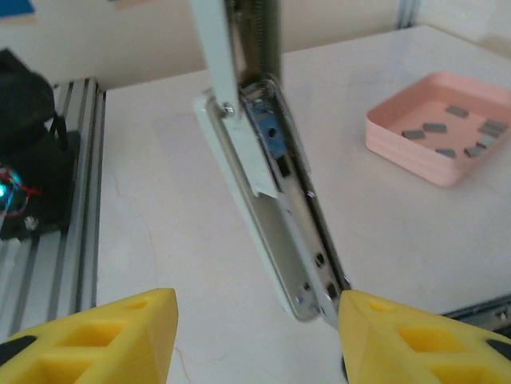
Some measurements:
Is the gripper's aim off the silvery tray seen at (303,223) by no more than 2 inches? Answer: yes
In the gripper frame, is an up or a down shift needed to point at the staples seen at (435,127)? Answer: It's down in the gripper's frame.
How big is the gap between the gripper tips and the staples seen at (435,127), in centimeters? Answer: I'd put it at 41.7 centimeters.
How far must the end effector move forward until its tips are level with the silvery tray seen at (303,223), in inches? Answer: Roughly 1.9 inches ahead of the tips.
